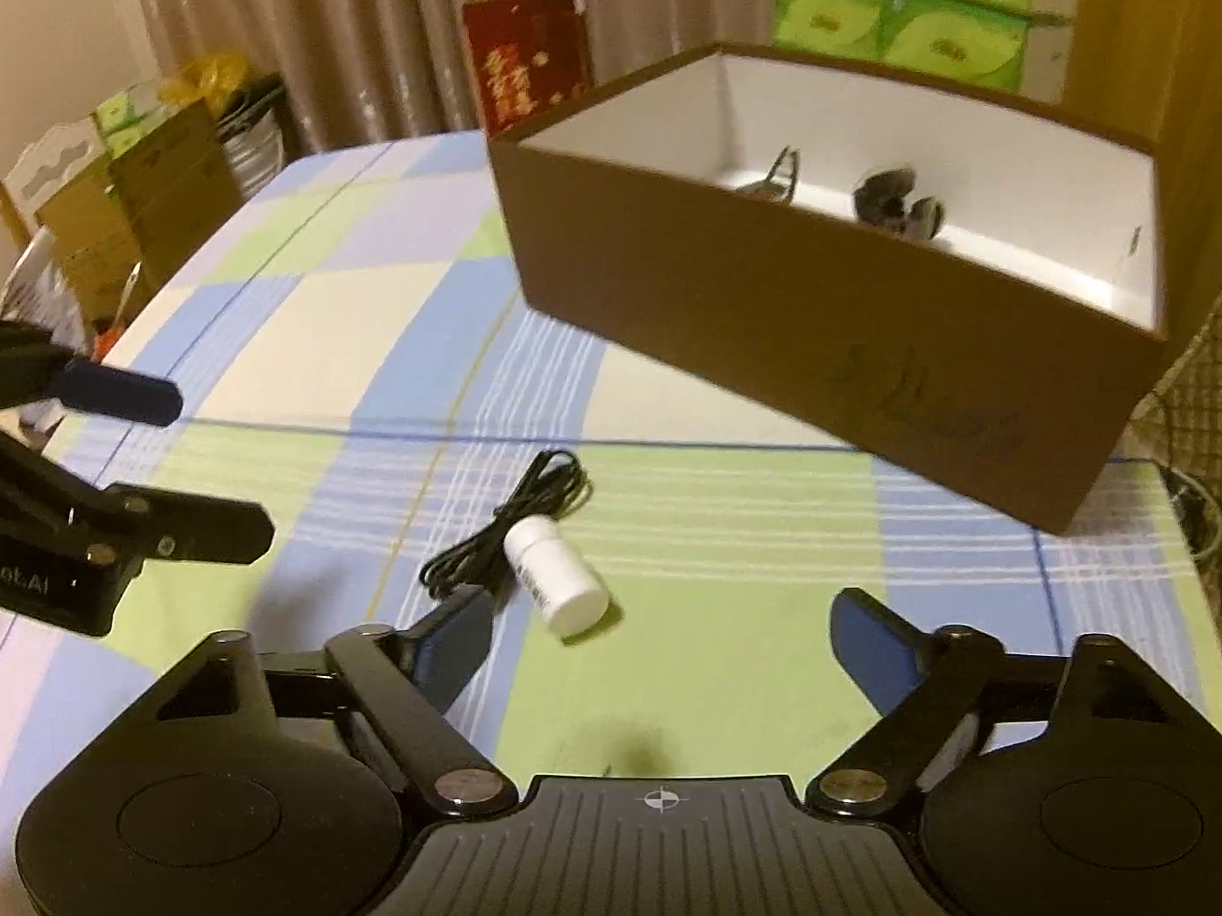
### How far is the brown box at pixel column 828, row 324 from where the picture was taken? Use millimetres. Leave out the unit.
268

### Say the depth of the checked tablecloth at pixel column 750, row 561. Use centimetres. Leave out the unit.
27.4

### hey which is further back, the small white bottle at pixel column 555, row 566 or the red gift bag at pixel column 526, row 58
red gift bag

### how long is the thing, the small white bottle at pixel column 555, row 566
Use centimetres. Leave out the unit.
5.3

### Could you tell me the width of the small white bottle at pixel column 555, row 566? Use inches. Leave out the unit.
1.0

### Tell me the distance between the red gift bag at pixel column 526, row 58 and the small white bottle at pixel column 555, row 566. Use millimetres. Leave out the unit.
456

